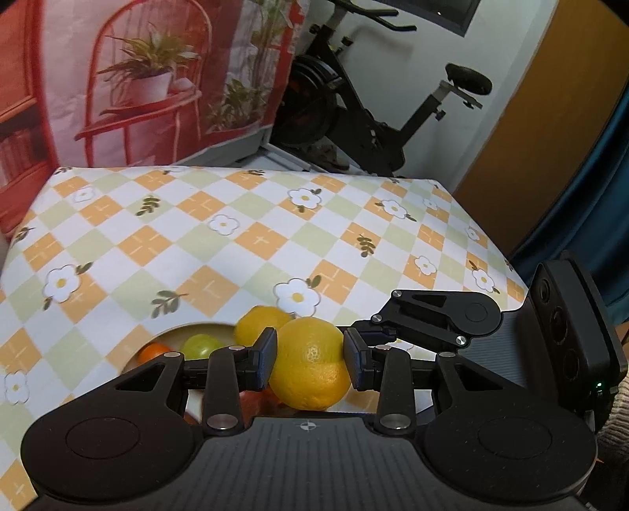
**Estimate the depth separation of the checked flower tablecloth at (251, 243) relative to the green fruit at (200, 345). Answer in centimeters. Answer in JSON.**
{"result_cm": 16.0}

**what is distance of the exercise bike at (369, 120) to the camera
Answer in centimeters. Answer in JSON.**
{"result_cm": 103.3}

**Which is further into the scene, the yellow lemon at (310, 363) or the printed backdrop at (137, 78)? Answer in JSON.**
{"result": "printed backdrop"}

